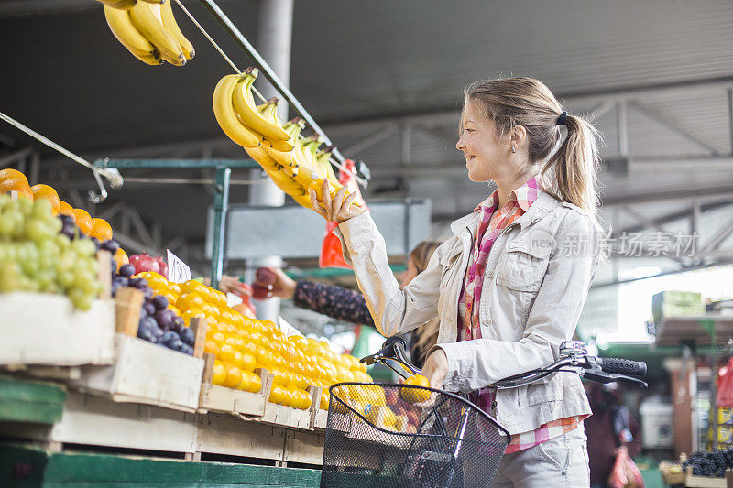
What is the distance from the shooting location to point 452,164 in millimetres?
9820

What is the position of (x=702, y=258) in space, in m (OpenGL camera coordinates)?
(6.30, -0.28, -13.14)

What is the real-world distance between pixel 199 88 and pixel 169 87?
0.35 meters

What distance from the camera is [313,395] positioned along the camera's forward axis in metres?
2.04

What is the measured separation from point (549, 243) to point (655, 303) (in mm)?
4908

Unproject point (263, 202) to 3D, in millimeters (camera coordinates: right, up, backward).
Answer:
(-832, 333, -5656)

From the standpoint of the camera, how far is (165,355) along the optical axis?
1317 mm

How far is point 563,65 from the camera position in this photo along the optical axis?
26.9 ft

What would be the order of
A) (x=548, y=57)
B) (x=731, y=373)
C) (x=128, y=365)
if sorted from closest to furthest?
(x=128, y=365)
(x=731, y=373)
(x=548, y=57)

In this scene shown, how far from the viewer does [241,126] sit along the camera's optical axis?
2.71 m

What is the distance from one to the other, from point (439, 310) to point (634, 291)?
16855 millimetres

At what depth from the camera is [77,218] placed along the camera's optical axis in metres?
2.17

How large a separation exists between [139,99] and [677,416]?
36.3ft

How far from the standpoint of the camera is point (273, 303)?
18.2ft

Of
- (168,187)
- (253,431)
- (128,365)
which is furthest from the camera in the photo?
(168,187)

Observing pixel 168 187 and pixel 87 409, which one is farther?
pixel 168 187

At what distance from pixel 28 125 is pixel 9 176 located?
8252mm

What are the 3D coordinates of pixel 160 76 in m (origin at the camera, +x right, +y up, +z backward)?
(-2.34, 1.91, -7.96)

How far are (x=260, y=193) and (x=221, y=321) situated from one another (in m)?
3.92

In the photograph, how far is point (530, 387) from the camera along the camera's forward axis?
161cm

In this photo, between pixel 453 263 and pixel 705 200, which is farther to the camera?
pixel 705 200

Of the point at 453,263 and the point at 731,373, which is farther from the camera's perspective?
the point at 731,373

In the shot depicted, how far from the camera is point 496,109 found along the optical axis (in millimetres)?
1904
